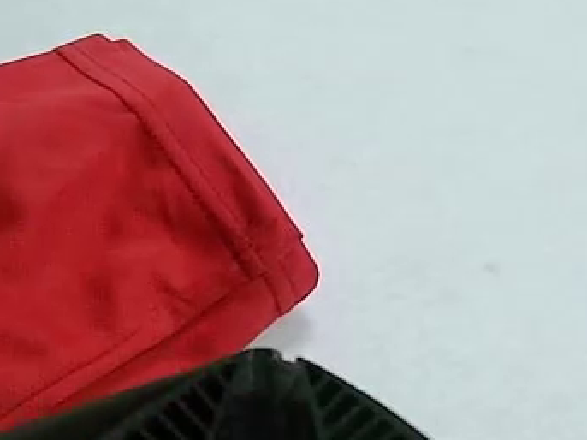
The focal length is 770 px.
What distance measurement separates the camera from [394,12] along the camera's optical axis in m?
0.347

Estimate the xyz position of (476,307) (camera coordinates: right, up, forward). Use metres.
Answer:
(0.063, -0.030, 0.264)

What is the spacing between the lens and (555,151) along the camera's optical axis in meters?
0.305

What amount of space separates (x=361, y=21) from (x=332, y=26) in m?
0.014

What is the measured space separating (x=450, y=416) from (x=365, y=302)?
4.8 cm

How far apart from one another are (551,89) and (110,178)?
18.8 centimetres

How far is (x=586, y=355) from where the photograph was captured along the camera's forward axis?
255 mm

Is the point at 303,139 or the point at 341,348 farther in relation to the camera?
the point at 303,139

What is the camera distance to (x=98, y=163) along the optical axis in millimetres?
248

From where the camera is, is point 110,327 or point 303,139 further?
point 303,139

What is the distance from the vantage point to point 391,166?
0.297 meters

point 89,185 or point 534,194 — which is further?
point 534,194

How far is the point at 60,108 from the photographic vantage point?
25.9 cm

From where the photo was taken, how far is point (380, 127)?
1.011 ft

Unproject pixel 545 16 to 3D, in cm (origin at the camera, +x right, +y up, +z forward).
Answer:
(11.3, 9.1, 35.0)

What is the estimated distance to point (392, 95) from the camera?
0.319m

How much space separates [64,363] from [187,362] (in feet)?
0.117

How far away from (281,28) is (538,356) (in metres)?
0.175

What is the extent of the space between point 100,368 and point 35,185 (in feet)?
0.204

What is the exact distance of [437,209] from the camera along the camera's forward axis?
28.7 centimetres

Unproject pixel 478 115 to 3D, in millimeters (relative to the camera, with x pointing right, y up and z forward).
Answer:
(75, 42, 314)
